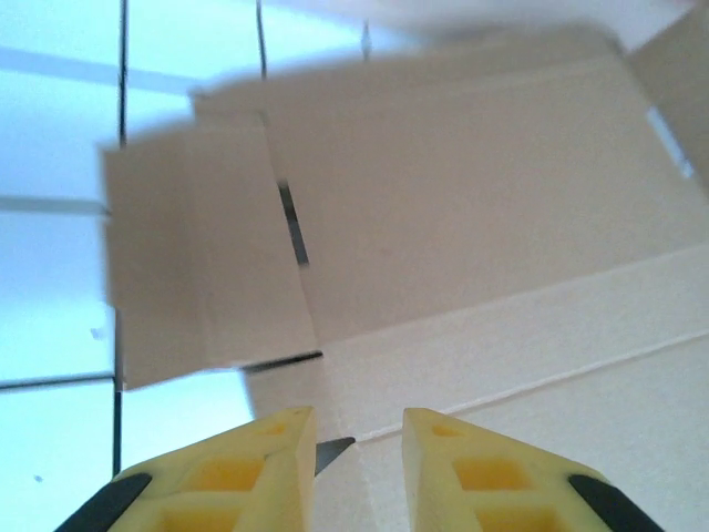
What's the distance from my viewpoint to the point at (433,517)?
Around 6.4 cm
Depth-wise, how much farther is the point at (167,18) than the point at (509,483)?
Around 25.3 cm
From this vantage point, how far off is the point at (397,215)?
Around 27.8 cm
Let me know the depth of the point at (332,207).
Around 27.6 cm
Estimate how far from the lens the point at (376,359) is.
Around 24.8 cm
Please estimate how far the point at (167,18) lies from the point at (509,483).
Around 37.5 cm
